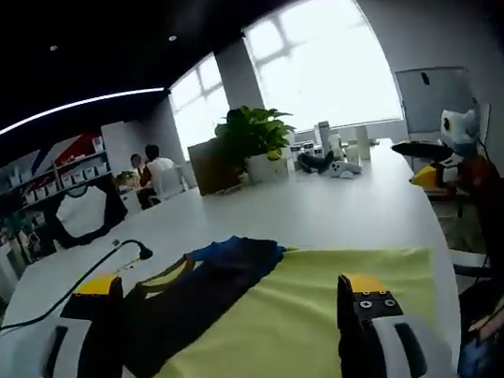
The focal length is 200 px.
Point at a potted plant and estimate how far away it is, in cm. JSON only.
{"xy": [251, 138], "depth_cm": 83.6}
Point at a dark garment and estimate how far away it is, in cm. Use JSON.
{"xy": [160, 325], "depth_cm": 20.6}
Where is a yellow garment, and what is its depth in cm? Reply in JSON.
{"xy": [253, 347], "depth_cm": 15.8}
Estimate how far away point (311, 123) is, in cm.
223.5
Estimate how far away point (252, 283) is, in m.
0.26
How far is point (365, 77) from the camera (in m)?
1.53
